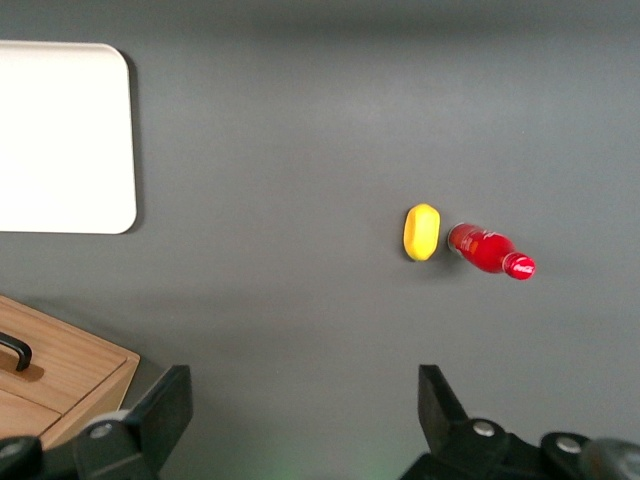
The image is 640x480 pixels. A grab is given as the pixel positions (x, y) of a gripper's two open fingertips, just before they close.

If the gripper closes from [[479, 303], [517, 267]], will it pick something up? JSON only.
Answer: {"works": false, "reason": "finger_hits_object"}

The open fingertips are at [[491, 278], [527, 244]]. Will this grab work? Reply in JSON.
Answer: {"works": true}

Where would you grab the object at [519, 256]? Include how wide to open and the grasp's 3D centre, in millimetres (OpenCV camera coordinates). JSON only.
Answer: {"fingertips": [[500, 281], [520, 242]], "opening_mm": 49, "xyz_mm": [208, 24, 431]}

